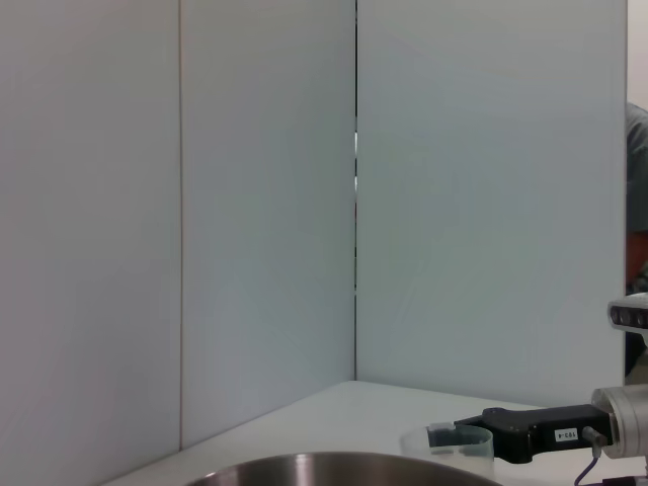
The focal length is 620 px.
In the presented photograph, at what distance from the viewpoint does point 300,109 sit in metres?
0.886

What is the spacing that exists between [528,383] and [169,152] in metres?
0.592

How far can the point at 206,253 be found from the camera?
71.6 cm

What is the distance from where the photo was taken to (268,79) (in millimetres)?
820

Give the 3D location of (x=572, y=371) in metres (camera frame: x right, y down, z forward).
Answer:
(0.352, 0.173, 0.859)

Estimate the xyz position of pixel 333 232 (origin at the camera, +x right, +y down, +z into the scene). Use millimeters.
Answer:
(26, -21, 973)

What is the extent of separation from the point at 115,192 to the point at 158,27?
0.186 metres

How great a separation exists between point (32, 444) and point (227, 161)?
374 mm

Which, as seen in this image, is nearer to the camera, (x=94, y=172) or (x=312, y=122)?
(x=94, y=172)

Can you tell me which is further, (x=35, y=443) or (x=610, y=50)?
(x=610, y=50)

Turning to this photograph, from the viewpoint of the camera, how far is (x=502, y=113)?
2.958ft

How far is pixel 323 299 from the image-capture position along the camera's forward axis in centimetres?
94.7

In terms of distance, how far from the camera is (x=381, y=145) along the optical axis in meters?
1.007

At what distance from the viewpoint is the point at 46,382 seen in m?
0.539

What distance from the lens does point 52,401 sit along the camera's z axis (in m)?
0.545

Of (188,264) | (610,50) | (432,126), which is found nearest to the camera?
(188,264)

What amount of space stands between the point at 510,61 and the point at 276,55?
338 millimetres

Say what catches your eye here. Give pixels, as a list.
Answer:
- cup (441,443)
